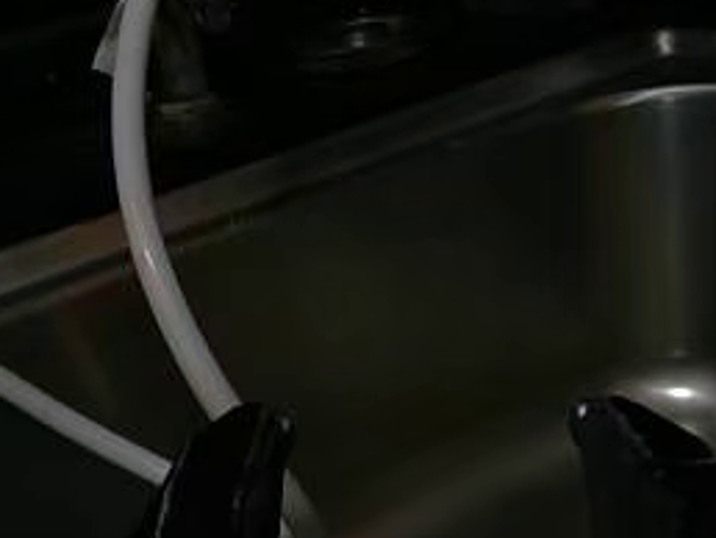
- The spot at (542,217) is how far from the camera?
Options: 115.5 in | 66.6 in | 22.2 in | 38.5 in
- 22.2 in
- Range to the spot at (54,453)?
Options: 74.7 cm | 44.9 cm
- 44.9 cm
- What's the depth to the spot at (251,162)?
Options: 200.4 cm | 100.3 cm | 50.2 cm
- 50.2 cm
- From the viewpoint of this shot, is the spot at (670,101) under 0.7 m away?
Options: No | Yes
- Yes
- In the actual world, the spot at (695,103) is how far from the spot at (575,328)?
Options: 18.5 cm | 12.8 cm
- 12.8 cm
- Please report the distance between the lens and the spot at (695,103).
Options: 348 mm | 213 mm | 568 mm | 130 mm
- 568 mm
